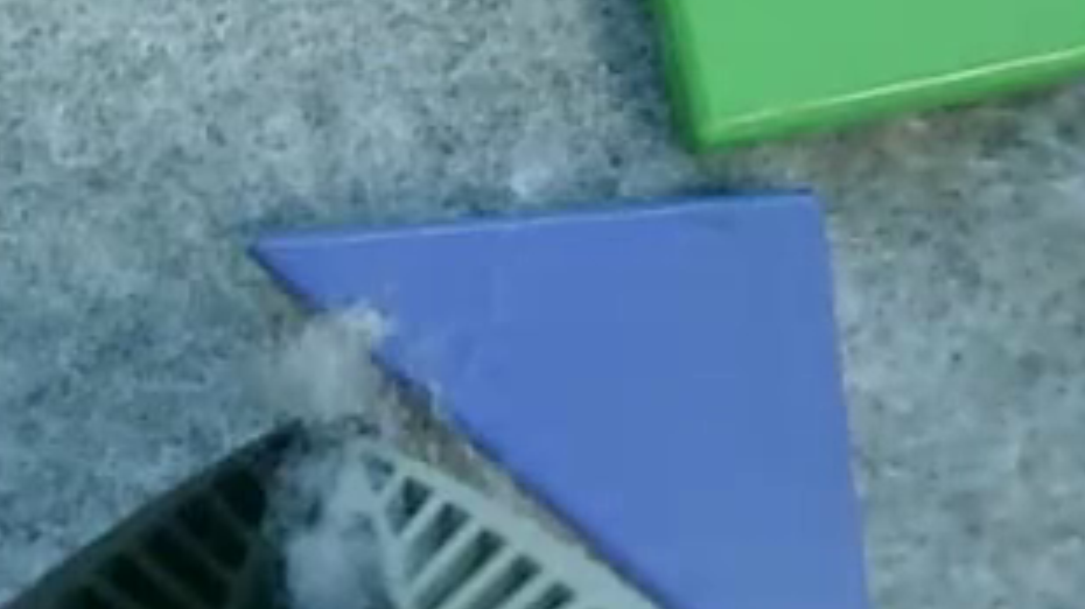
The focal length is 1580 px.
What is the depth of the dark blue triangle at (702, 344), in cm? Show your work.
Actual size ~ 3.2 cm
Edge pixels: (558, 513), (818, 211)
Size in the image = sqrt((818 - 558)**2 + (513 - 211)**2) = 399 px
Distance = focal length * actual size / size in the image = 1580 * 3.2 / 399 = 12.7 cm
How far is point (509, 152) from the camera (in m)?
0.139
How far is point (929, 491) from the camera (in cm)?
13.3
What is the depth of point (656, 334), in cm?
12.7
